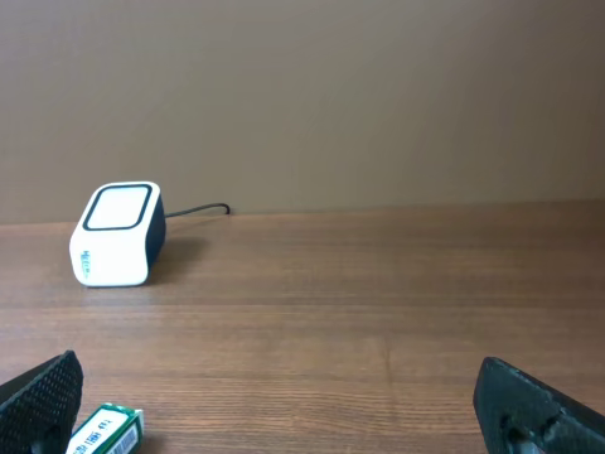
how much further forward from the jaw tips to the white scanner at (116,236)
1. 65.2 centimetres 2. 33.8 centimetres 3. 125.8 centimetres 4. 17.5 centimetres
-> 2
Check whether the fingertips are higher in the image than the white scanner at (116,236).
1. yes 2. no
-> 2
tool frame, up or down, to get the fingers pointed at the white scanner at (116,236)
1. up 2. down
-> 2
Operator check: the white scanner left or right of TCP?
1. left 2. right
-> 1
